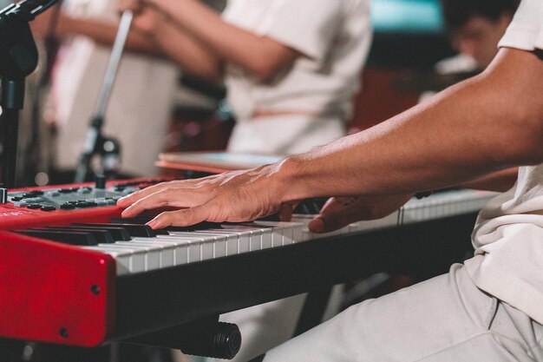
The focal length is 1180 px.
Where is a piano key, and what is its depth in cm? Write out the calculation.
Pixel: (127, 227)
Edge pixels: (72, 224), (163, 233)
Size in the image = √((163 - 72)² + (233 - 224)²) = 91 px
Real size ≈ 8.5 cm
Distance from the camera = focal length × real size / size in the image = 1180 × 8.5 / 91 = 110.2 cm
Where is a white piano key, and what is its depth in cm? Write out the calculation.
Pixel: (134, 256)
Edge pixels: (85, 246), (145, 265)
Size in the image = √((145 - 85)² + (265 - 246)²) = 63 px
Real size ≈ 5.5 cm
Distance from the camera = focal length × real size / size in the image = 1180 × 5.5 / 63 = 103.0 cm
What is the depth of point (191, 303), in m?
1.09
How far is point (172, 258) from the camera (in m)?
1.06
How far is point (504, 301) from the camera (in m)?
1.10
